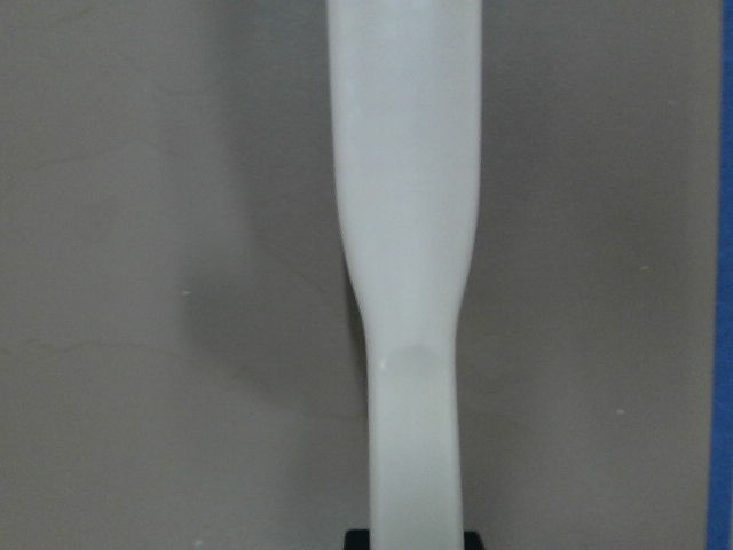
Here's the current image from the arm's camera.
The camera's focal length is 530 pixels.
Q: How far is the surface at (569, 250) away from the surface at (632, 47)?
A: Best guess: 0.075 meters.
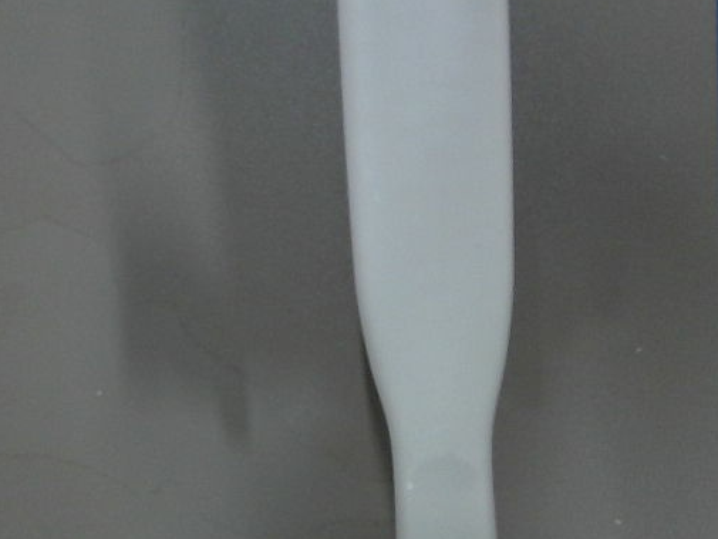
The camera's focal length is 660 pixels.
Q: How far is the surface at (147, 40) away from the surface at (232, 303)?
A: Best guess: 0.085 meters.
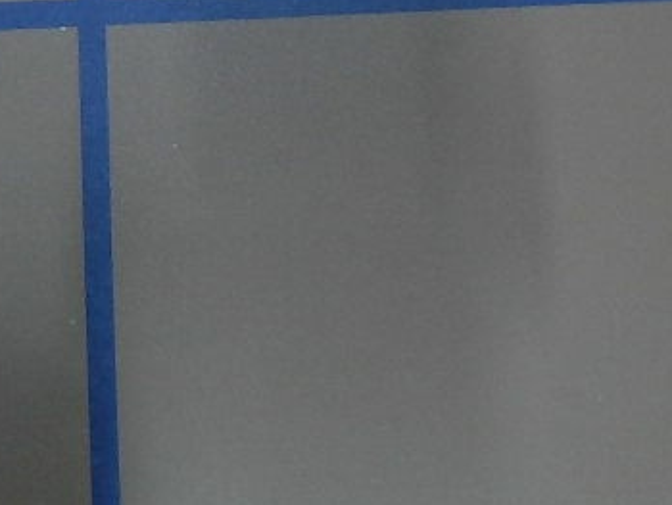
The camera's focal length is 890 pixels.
Q: How far is the surface at (517, 287) away from the surface at (623, 66)?
A: Best guess: 0.084 meters.
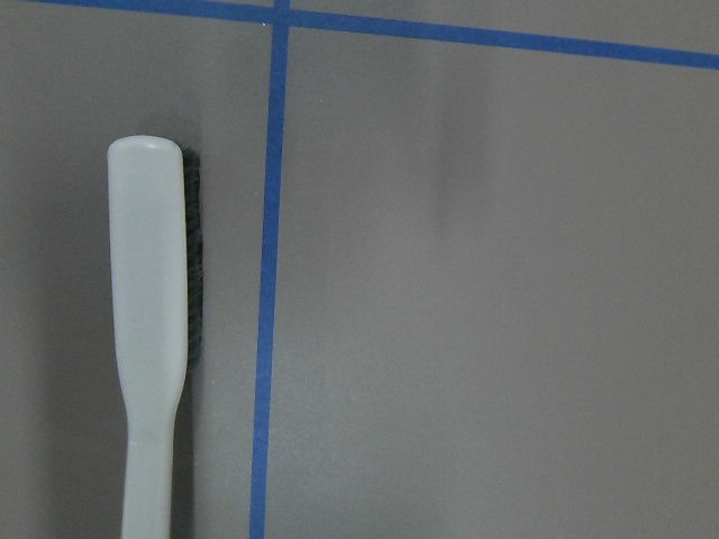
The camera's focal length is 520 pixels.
Q: How far is the surface at (32, 216) away from the surface at (15, 60)?
A: Best guess: 0.092 meters.
